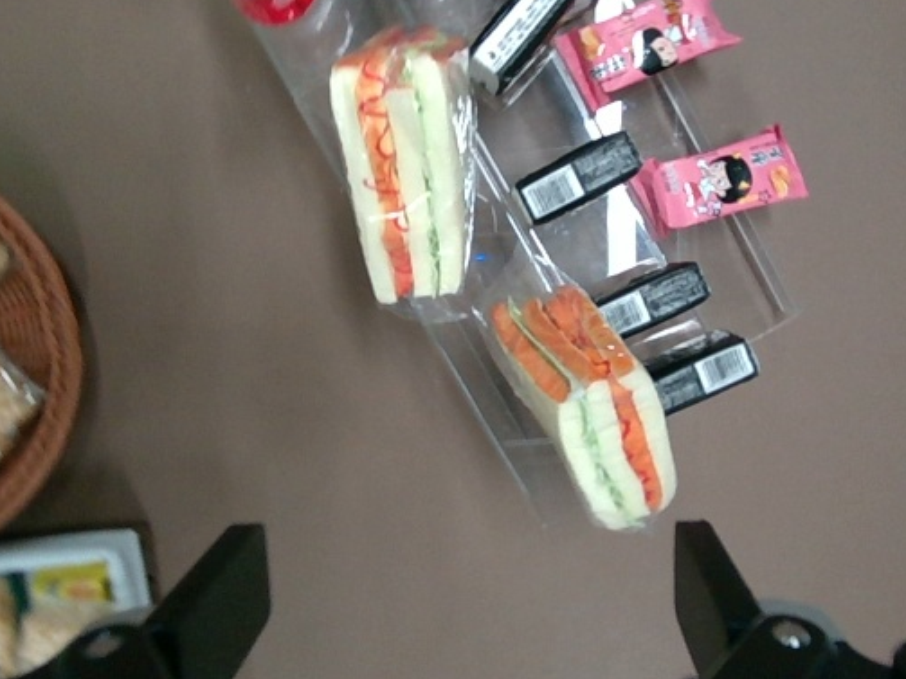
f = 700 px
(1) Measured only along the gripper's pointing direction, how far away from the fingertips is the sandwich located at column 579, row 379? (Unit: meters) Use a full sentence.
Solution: Along where the gripper points, the separation between its tips and the sandwich located at column 579, row 379 is 0.148 m.
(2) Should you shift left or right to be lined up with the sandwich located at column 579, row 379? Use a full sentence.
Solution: To reach the sandwich located at column 579, row 379, the hand has to go right.
